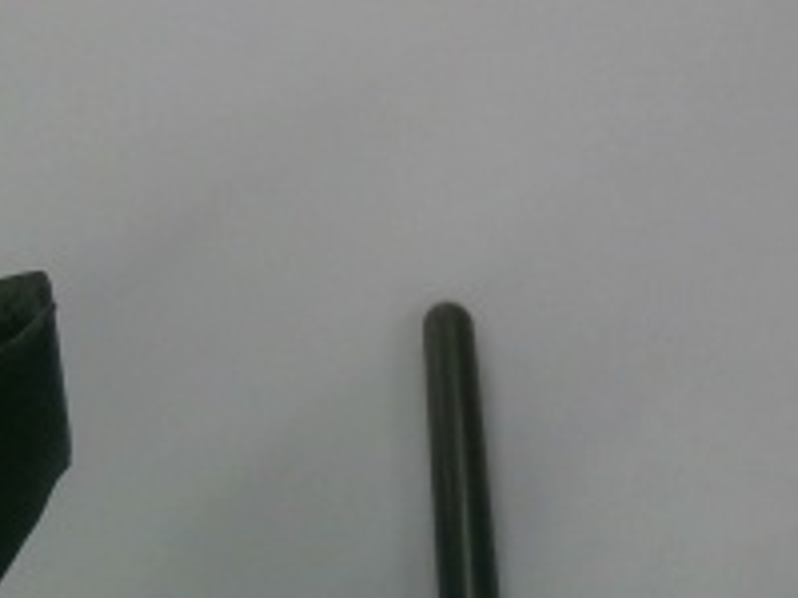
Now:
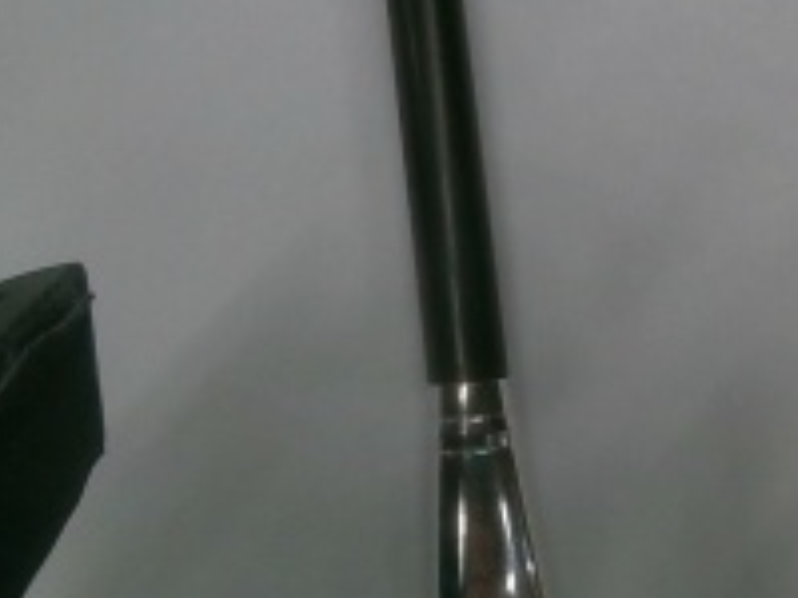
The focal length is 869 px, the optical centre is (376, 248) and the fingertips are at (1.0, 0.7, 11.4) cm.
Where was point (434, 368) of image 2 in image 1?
out of view
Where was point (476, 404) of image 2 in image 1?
out of view
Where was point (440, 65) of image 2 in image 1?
[460, 408]
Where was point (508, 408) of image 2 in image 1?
out of view
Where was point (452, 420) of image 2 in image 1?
out of view
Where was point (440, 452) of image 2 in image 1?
out of view
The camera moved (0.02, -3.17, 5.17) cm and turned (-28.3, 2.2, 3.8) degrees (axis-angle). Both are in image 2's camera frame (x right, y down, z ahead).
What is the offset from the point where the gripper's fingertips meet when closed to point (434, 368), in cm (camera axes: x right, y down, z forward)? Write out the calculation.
In image 1: out of view, so can't triangulate
Estimated depth: about 12.6 cm
Right of the camera = (x - centre x) * depth / focal length = (434 - 376) * 12.6 / 869 = 0.8 cm
Down from the camera = (y - centre y) * depth / focal length = (368 - 248) * 12.6 / 869 = 1.7 cm
From the fingertips = (right, down, depth) - fingertips = (0.8, 1.7, 12.6) - (1.0, 0.7, 11.4) = (-0.2, 1.0, 1.2) cm
Between the fingers? maybe
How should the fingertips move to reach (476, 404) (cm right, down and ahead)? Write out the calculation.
In image 1: out of view, so can't triangulate
Estimated depth: about 12.5 cm
Right of the camera = (x - centre x) * depth / focal length = (476 - 376) * 12.5 / 869 = 1.4 cm
Down from the camera = (y - centre y) * depth / focal length = (404 - 248) * 12.5 / 869 = 2.2 cm
From the fingertips = (right, down, depth) - fingertips = (1.4, 2.2, 12.5) - (1.0, 0.7, 11.4) = (0.4, 1.5, 1.1) cm
Between the fingers? maybe
